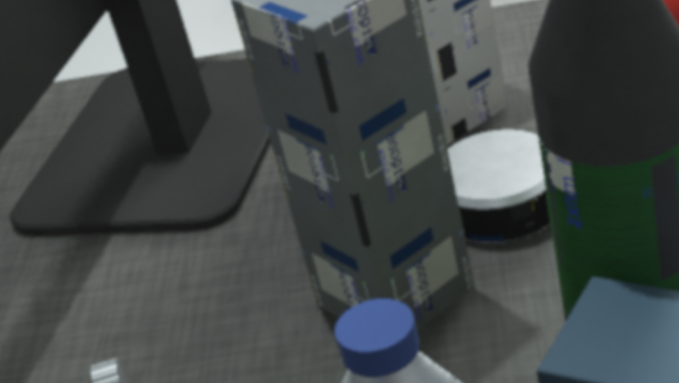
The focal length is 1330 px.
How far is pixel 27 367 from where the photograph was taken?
82.3 cm

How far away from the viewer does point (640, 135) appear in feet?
1.956

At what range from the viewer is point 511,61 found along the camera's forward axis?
3.308ft

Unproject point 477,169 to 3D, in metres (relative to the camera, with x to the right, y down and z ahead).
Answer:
(0.087, -0.014, 0.835)

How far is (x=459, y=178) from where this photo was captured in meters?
0.831

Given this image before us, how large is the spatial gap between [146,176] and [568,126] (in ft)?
1.412

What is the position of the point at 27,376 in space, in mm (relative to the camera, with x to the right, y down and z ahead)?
(-186, 111, 815)

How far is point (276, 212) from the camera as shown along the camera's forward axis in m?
0.906

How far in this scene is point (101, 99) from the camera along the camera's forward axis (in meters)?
1.071

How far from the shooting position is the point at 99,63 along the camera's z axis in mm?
2722

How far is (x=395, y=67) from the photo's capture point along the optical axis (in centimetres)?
69.3

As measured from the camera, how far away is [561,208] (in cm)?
64.0

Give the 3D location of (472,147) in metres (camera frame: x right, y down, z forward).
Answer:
(0.086, -0.028, 0.856)

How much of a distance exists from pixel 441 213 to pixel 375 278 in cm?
5.5
